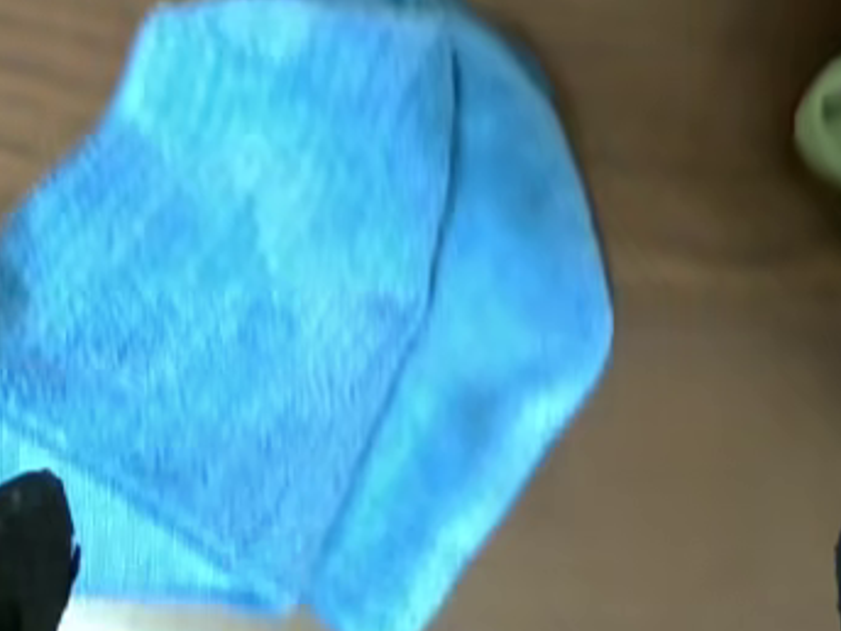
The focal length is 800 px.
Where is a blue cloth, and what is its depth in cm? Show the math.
Position in the image: (279, 324)
Edge pixels: (94, 592), (493, 32)
Span in the image = sqrt((493 - 94)**2 + (592 - 32)**2) = 688 px
Actual span ~ 22.8 cm
Distance = focal length * actual span / span in the image = 800 * 22.8 / 688 = 26.5 cm
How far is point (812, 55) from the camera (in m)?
0.32
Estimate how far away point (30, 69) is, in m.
0.29
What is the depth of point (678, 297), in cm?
30.2
